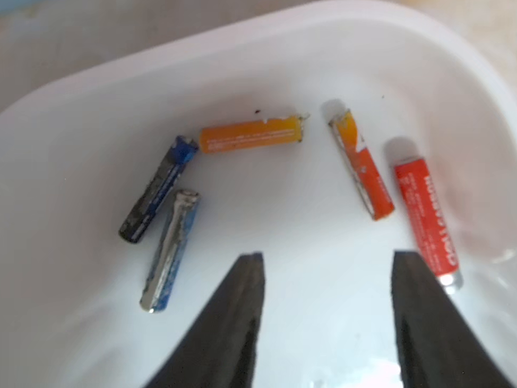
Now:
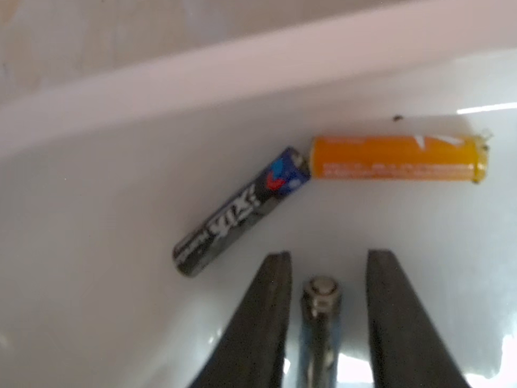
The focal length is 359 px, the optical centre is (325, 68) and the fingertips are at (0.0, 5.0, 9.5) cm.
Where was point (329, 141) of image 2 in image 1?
[210, 128]
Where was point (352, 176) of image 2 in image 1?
[225, 147]
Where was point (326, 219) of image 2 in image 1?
[212, 180]
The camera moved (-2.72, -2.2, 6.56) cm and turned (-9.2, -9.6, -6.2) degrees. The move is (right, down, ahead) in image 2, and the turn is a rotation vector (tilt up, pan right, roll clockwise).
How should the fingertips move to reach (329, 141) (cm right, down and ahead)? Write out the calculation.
Same point in image 1: (210, 128)
Lens distortion: small
Corrected for the turn = (210, 128) rotated by (9.2, 9.6, 6.2) degrees = (272, 60)
Shift in y = 60 − 141 = -81 px
Pixels from centre = 60 − 68 = -8 px
Depth = (focal length × move down − pixels from centre × move ahead) ÷ shift = (359 × (-2.2) − (-8) × 6.56) ÷ (-81) = (-789.8 − (-52.48)) ÷ (-81) = -737.32 ÷ (-81) = 9.1 cm
Right of the camera ≈ 0.1 cm
Down from the camera ≈ 1.7 cm
From the fingertips = (right, down, depth) − fingertips = (0.1, 1.7, 9.1) − (0.0, 5.0, 9.5) = (0.1, -3.3, -0.4) cm
Would closing now pinch that exact spot? no
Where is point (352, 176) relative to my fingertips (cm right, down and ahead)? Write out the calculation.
Same point in image 1: (225, 147)
Lens distortion: small
Corrected for the turn = (225, 147) rotated by (9.2, 9.6, 6.2) degrees = (284, 79)
Shift in y = 79 − 176 = -97 px
Pixels from centre = 79 − 68 = 11 px
Depth = (focal length × move down − pixels from centre × move ahead) ÷ shift = (359 × (-2.2) − 11 × 6.56) ÷ (-97) = (-789.8 − 72.16) ÷ (-97) = -861.96 ÷ (-97) = 8.9 cm
Right of the camera ≈ 0.7 cm
Down from the camera ≈ 2.5 cm
From the fingertips = (right, down, depth) − fingertips = (0.7, 2.5, 8.9) − (0.0, 5.0, 9.5) = (0.7, -2.5, -0.6) cm
Would closing now pinch that exact spot? no
